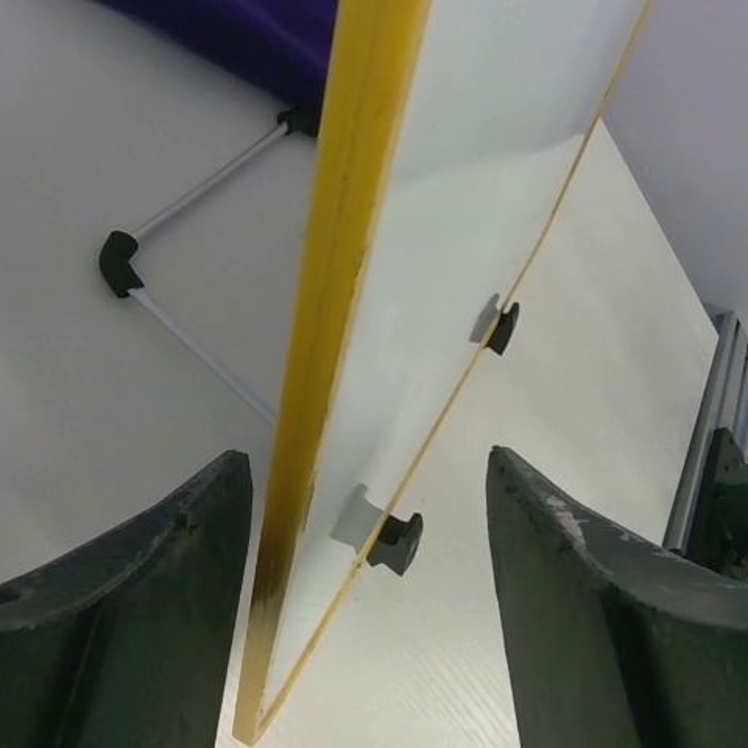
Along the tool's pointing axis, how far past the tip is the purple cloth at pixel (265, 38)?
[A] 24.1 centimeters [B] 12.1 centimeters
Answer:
[A] 24.1 centimeters
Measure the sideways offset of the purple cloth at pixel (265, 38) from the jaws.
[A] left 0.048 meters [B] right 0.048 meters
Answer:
[A] left 0.048 meters
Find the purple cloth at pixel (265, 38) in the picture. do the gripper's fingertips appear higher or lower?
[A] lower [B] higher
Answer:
[A] lower
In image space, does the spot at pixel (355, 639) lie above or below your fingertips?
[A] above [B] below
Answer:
[B] below
